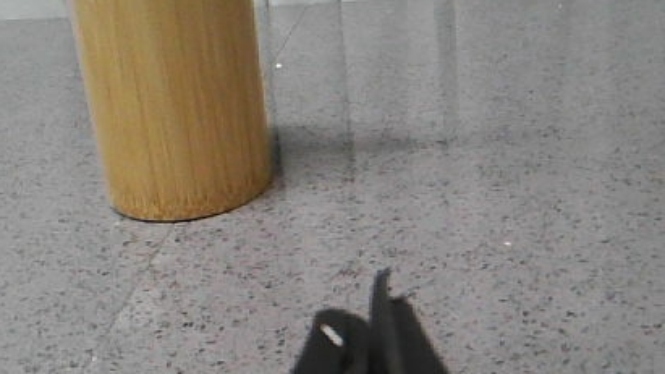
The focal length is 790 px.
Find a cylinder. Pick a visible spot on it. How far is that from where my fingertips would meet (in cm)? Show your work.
Where the fingertips would meet: at (371, 366), depth ≈ 11.7 cm
Cylinder: at (169, 67), depth ≈ 33.9 cm
Forward = object depth − fingertip depth = 33.9 − 11.7 = 22.2 cm
Right of the fingertips ≈ -8.0 cm
Down from the fingertips ≈ -6.6 cm
Straight-line distance = √(forward² + right² + down²) = √(22.2² + (-8.0)² + (-6.6)²) = 24.5 cm
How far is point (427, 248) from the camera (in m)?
0.327
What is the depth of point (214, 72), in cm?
34.8
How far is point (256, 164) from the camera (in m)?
0.381
